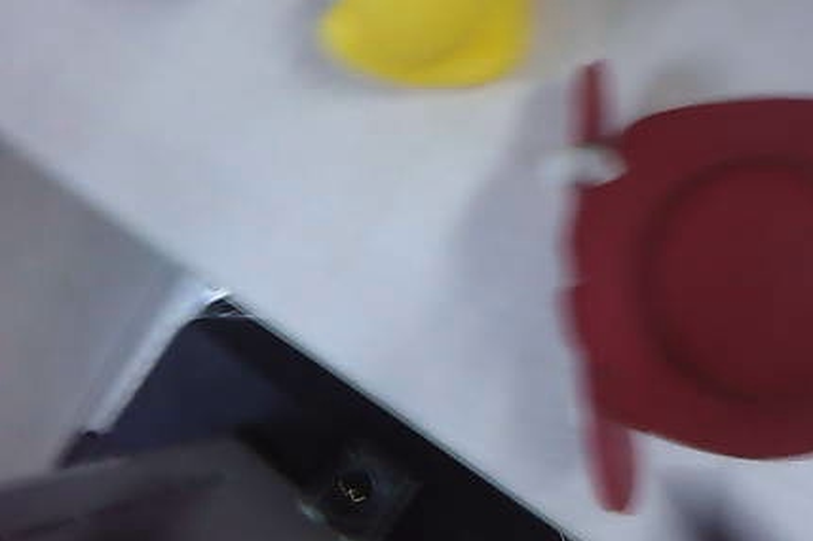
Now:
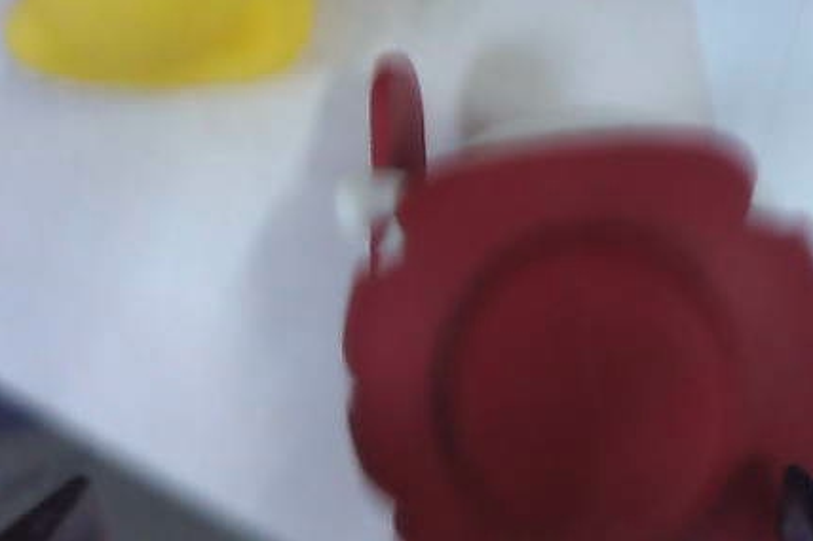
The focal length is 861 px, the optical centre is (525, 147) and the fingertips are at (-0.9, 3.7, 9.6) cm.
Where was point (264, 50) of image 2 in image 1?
[489, 60]
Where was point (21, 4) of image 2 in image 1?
[338, 8]
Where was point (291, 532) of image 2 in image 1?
[476, 446]
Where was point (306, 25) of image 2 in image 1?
[520, 45]
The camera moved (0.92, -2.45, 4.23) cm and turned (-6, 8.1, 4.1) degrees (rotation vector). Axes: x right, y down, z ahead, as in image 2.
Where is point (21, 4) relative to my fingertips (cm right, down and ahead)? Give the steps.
Match in image 1: (338, 8)
Lens distortion: small
Corrected for the turn = (338, 8) rotated by (6, -8.1, -4.1) degrees = (186, -75)
Disparity in x = 186 − 21 = 165 px
Pixels from centre = 186 − 525 = -339 px
Depth = (focal length × move right − pixels from centre × move ahead) / disparity = (861 × 0.92 − (-339) × 4.23) / 165 = (792.12 − (-1433.97)) / 165 = 2226.09 / 165 = 13.5 cm
Right of the camera = (x − centre x) × depth / focal length = (21 − 525) × 13.5 / 861 = -7.9 cm
Down from the camera = (y − centre y) × depth / focal length = (4 − 147) × 13.5 / 861 = -2.2 cm
Offset = (right, down, depth) − fingertips = (-7.9, -2.2, 13.5) − (-0.9, 3.7, 9.6) = (-7.0, -5.9, 3.9) cm
Would closing now pinch that exact spot? no
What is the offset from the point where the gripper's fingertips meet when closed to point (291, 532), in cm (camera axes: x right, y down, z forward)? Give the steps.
Match in image 1: (476, 446)
Lens distortion: small
Corrected for the turn = (476, 446) rotated by (6, -8.1, -4.1) degrees = (374, 359)
Disparity in y = 359 − 532 = -173 px
Pixels from centre = 359 − 147 = 212 px
Depth = (focal length × move down − pixels from centre × move ahead) / disparity = (861 × (-2.45) − 212 × 4.23) / (-173) = (-2109.45 − 896.76) / (-173) = -3006.21 / (-173) = 17.4 cm
Right of the camera = (x − centre x) × depth / focal length = (291 − 525) × 17.4 / 861 = -4.7 cm
Down from the camera = (y − centre y) × depth / focal length = (532 − 147) × 17.4 / 861 = 7.8 cm
Offset = (right, down, depth) − fingertips = (-4.7, 7.8, 17.4) − (-0.9, 3.7, 9.6) = (-3.8, 4.1, 7.8) cm
Would closing now pinch that exact spot? no
